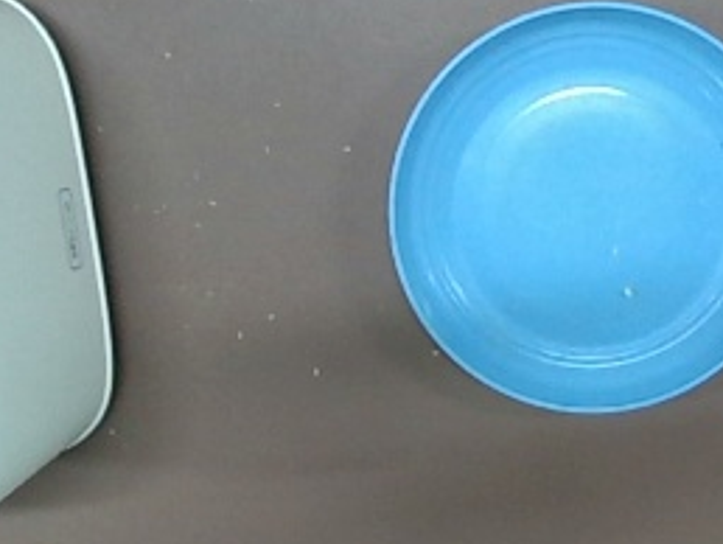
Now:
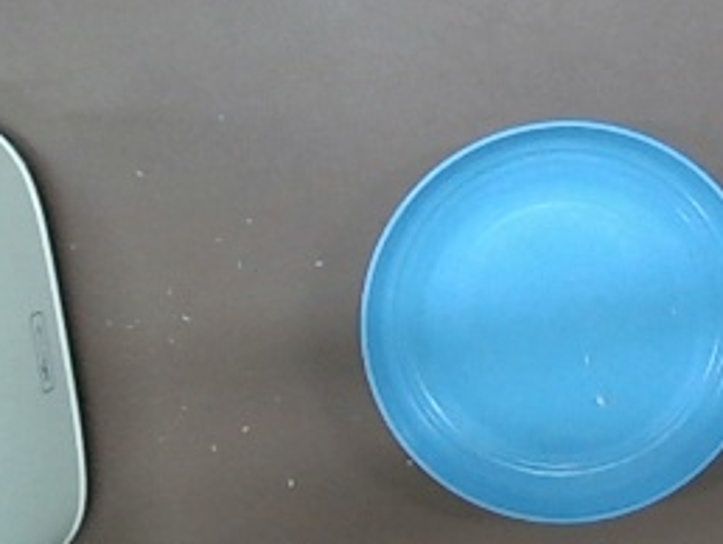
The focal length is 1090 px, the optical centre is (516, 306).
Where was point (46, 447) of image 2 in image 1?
[74, 323]
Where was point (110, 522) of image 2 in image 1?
[136, 409]
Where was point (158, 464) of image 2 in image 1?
[184, 351]
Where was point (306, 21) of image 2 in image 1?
out of view
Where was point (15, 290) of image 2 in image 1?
[44, 163]
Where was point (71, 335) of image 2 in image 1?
[98, 218]
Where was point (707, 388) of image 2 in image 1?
out of view
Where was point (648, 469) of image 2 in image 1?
[675, 361]
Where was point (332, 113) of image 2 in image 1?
out of view
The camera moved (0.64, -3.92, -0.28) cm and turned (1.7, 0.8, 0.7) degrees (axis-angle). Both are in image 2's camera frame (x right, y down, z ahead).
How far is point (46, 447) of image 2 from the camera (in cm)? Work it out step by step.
In image 1: (74, 323)
Lens distortion: small
Without the rotation = (74, 323) rotated by (-1.7, -0.8, -0.7) degrees = (56, 361)
Parallax in y = 361 − 447 = -86 px
Pixels from centre = 361 − 306 = 55 px
Depth = (focal length × move down − pixels from centre × move ahead) ÷ parallax = (1090 × (-3.92) − 55 × (-0.28)) ÷ (-86) = (-4272.8 − (-15.4)) ÷ (-86) = -4257.4 ÷ (-86) = 49.5 cm
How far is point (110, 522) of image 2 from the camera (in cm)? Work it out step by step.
In image 1: (136, 409)
Lens distortion: small
Without the rotation = (136, 409) rotated by (-1.7, -0.8, -0.7) degrees = (119, 447)
Parallax in y = 447 − 522 = -75 px
Pixels from centre = 447 − 306 = 141 px
Depth = (focal length × move down − pixels from centre × move ahead) ÷ parallax = (1090 × (-3.92) − 141 × (-0.28)) ÷ (-75) = (-4272.8 − (-39.48)) ÷ (-75) = -4233.32 ÷ (-75) = 56.4 cm
